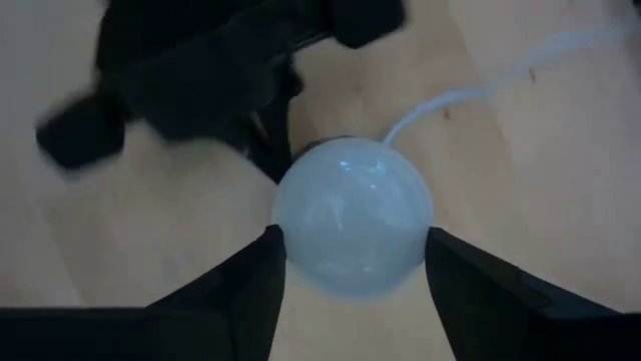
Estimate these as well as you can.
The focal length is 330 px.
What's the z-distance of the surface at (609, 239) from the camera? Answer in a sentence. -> The surface at (609, 239) lies at roughly 24.8 cm from the camera.
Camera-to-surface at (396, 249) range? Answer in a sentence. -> Relative to the camera, the surface at (396, 249) sits at a depth of 10.5 cm.
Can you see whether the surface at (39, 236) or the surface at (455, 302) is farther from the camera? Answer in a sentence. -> Of the surface at (39, 236) and the surface at (455, 302), the more remote from the camera is the surface at (39, 236).
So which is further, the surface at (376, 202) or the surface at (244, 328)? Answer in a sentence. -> Between the surface at (376, 202) and the surface at (244, 328), the object deeper in the scene is the surface at (376, 202).
